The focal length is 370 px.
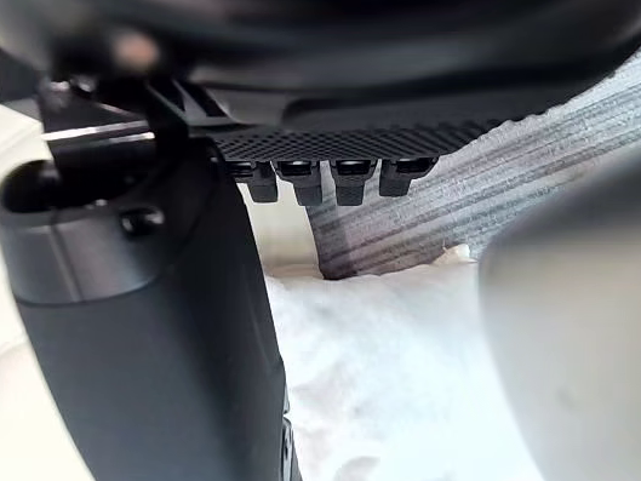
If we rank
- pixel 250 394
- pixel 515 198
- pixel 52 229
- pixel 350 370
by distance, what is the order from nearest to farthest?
pixel 52 229
pixel 250 394
pixel 350 370
pixel 515 198

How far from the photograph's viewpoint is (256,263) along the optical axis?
0.073m

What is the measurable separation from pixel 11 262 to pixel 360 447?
0.283 m

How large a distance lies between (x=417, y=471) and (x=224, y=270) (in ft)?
1.005

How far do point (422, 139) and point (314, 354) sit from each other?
0.794ft

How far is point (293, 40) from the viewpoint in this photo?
0.048 metres

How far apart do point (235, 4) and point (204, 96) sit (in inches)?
0.59

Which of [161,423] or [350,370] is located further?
[350,370]

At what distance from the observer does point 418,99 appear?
0.192ft

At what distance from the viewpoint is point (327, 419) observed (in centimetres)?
27.0

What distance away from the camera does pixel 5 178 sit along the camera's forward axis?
0.050 m

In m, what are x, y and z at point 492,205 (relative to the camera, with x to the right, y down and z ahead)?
(0.279, -0.057, 0.599)

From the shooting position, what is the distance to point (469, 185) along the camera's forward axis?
2.014 feet

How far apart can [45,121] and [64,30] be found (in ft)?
0.039

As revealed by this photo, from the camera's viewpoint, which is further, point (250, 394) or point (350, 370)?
point (350, 370)

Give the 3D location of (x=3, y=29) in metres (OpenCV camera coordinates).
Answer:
(-0.041, -0.027, 0.046)

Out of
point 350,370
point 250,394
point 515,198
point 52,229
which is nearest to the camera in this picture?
point 52,229

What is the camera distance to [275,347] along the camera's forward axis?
0.267ft

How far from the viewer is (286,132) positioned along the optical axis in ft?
0.224

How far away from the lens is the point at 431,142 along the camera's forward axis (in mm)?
74

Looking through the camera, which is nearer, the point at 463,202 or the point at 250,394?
the point at 250,394

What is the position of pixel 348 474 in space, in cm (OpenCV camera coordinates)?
(2.1, 17.1, 26.3)

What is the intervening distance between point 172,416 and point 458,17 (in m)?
0.067
